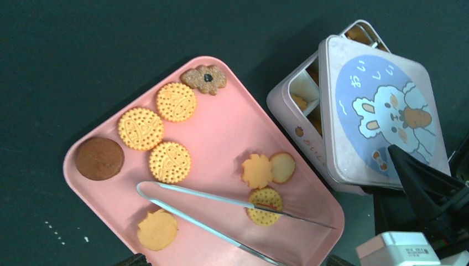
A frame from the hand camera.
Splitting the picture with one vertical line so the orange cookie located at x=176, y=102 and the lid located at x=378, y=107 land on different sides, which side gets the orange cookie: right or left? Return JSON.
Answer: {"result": "left"}
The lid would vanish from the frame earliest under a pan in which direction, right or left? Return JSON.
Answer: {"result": "left"}
